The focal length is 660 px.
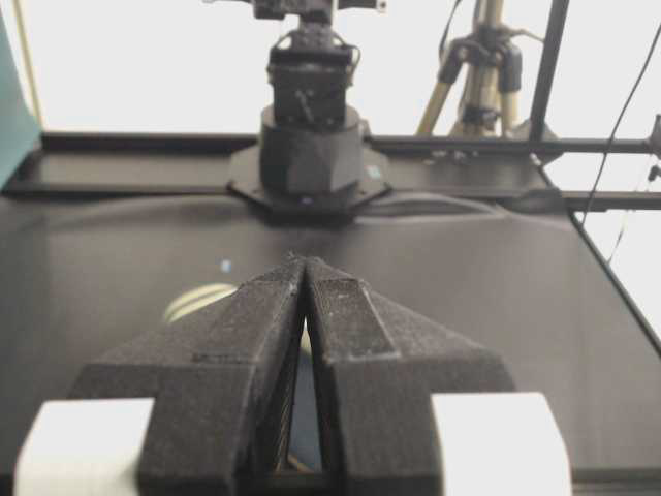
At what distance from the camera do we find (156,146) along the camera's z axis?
0.927 metres

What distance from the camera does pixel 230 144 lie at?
92.4 centimetres
